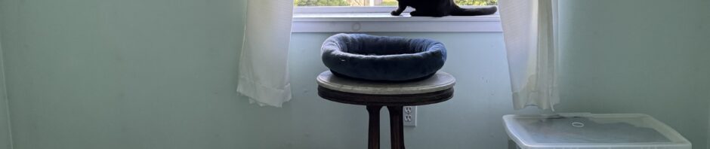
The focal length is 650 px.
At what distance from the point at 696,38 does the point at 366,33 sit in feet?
3.12

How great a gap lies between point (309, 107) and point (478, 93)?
530 millimetres

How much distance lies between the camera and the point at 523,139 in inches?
65.7

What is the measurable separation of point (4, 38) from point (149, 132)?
54cm

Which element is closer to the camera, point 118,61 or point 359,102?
point 359,102

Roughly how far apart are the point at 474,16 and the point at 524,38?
0.20 metres

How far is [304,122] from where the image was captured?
82.0 inches

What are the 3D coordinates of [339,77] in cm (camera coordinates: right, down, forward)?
(-4, 1, 171)

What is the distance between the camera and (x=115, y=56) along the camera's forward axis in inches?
81.0

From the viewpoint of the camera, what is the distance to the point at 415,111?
6.66 feet

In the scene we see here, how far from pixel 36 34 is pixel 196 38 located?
52 centimetres

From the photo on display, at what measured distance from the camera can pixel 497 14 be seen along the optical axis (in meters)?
1.97

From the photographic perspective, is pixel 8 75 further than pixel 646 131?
Yes

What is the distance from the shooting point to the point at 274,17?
180cm

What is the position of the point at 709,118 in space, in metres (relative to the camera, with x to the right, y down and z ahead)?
(1.06, 0.13, 1.95)

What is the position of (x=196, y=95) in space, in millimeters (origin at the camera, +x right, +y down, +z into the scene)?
(-505, 66, 2068)

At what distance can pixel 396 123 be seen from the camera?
1.72 m

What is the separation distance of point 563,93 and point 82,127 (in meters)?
1.55

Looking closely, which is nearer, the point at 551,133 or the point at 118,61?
the point at 551,133

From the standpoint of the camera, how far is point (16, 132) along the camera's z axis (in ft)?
7.12

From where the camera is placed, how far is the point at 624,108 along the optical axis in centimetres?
197
